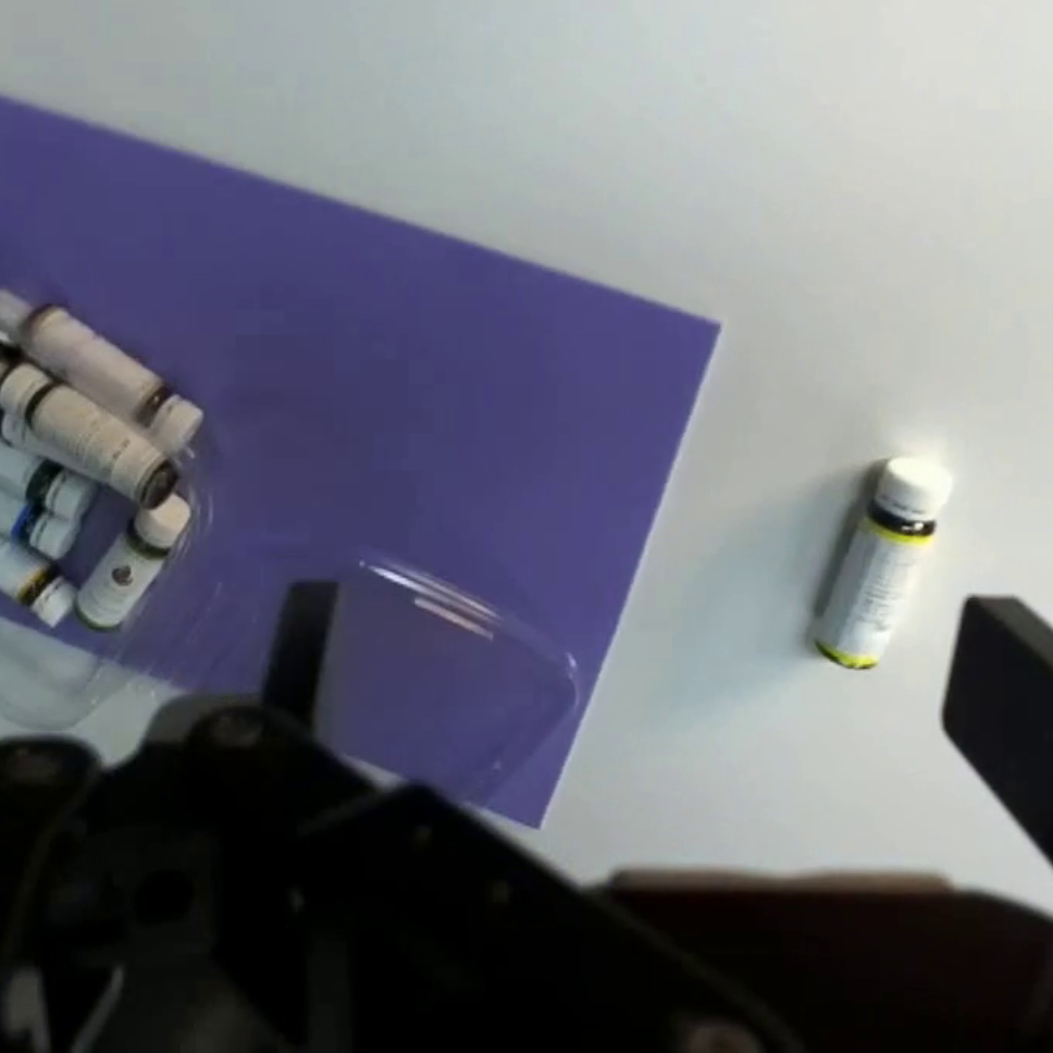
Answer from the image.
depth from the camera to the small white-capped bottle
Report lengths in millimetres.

approximately 402 millimetres

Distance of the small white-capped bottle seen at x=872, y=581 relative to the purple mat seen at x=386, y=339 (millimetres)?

approximately 200 millimetres

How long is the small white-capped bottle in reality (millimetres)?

approximately 81 millimetres

